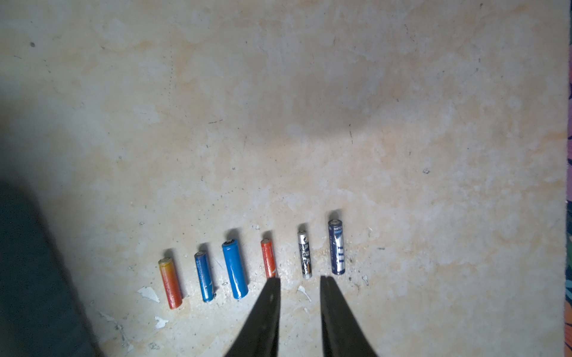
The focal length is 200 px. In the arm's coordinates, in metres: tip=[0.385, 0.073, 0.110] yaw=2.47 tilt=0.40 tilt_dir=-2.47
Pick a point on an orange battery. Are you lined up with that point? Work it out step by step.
Orange battery: at (165, 263)
Spot straight below the gripper: (282, 223)
Gap right in the image: about -0.104 m
Gap up in the image: about -0.029 m
Image right, in the arm's axes = (cos(yaw), sin(yaw)) = (cos(2.47), sin(2.47)) = (-0.783, 0.622)
Image up, in the arm's axes = (-sin(yaw), cos(yaw)) = (-0.622, -0.783)
Move = gap right * image right + gap up * image up = -0.104 * (-0.783, 0.622) + (-0.029) * (-0.622, -0.783) = (0.099, -0.042) m
New position = tip + move = (0.385, 0.073) + (0.099, -0.042) = (0.484, 0.031) m
Distance to move = sqrt(0.099^2 + (-0.042)^2) = 0.108 m
Lined up (within 0.02 m)? 0.108 >= 0.02, so no
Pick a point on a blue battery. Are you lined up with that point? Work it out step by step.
Blue battery: at (231, 252)
Spot straight below the gripper: (282, 223)
Gap right in the image: about -0.046 m
Gap up in the image: about -0.020 m
Image right, in the arm's axes = (cos(yaw), sin(yaw)) = (cos(2.47), sin(2.47)) = (-0.783, 0.622)
Image up, in the arm's axes = (-sin(yaw), cos(yaw)) = (-0.622, -0.783)
Move = gap right * image right + gap up * image up = -0.046 * (-0.783, 0.622) + (-0.020) * (-0.622, -0.783) = (0.048, -0.013) m
New position = tip + move = (0.385, 0.073) + (0.048, -0.013) = (0.433, 0.060) m
Distance to move = sqrt(0.048^2 + (-0.013)^2) = 0.050 m
Lined up (within 0.02 m)? 0.050 >= 0.02, so no
